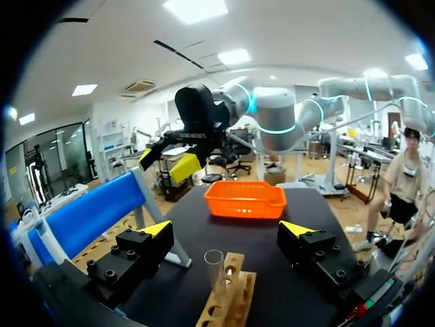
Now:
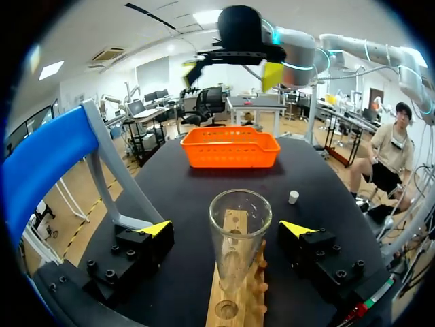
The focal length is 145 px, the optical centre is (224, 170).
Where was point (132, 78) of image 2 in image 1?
[163, 111]
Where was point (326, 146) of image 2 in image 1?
[347, 184]
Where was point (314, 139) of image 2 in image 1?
[335, 179]
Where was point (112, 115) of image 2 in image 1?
[142, 147]
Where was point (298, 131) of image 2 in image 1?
[320, 171]
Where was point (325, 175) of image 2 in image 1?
[326, 224]
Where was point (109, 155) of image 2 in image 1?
[152, 209]
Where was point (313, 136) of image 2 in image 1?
[334, 175]
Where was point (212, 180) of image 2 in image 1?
[227, 227]
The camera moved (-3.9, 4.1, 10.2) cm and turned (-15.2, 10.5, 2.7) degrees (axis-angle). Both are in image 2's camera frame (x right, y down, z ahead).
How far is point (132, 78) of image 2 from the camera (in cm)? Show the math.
In image 1: (163, 111)
Lens distortion: too large to triangulate
Estimated depth ≈ 407.1 cm
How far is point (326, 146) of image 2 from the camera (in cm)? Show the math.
In image 1: (347, 184)
Lens distortion: too large to triangulate
Estimated depth ≈ 210.2 cm
